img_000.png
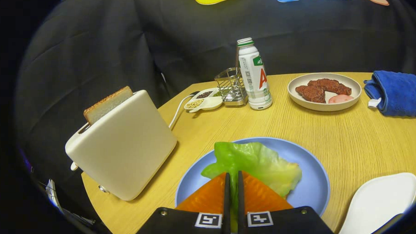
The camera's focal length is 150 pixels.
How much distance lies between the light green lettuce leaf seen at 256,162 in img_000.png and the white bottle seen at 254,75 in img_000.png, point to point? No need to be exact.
247 millimeters
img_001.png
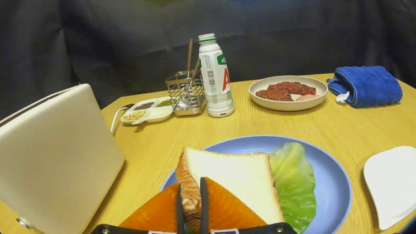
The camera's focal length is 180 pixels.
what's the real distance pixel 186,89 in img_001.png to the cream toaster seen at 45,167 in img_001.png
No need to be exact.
362 millimeters
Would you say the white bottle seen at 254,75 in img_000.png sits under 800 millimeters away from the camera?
yes
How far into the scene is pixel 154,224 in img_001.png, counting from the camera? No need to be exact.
78 millimeters
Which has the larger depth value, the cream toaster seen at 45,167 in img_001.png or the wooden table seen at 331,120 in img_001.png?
the wooden table
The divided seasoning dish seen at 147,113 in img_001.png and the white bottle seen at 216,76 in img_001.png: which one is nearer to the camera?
the white bottle
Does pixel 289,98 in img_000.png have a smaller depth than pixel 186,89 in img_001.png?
yes
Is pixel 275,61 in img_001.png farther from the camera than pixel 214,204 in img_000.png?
yes
